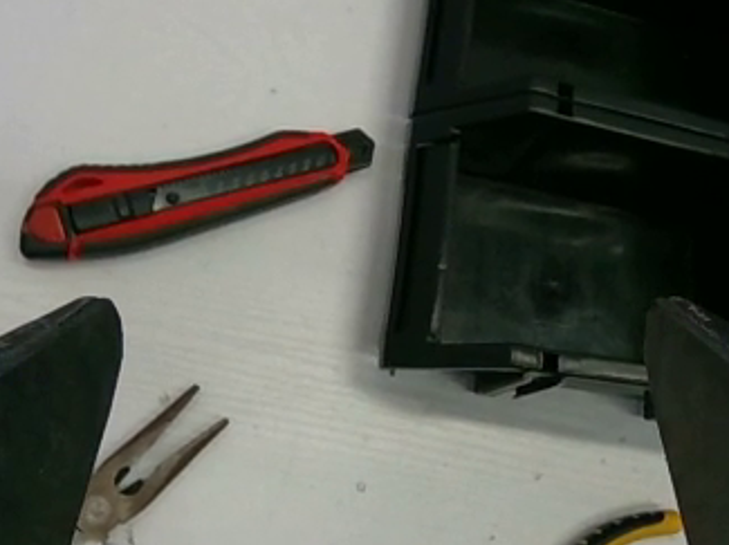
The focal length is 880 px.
Q1. Looking at the gripper, is the red-black utility knife seen at (196, 189) off to its left or its right?
A1. left

Q2. Ignoring left-right and up-down, how far ahead of the fingers along the gripper's axis is the red-black utility knife seen at (196, 189)? [centimetres]
A2. approx. 16.6 centimeters

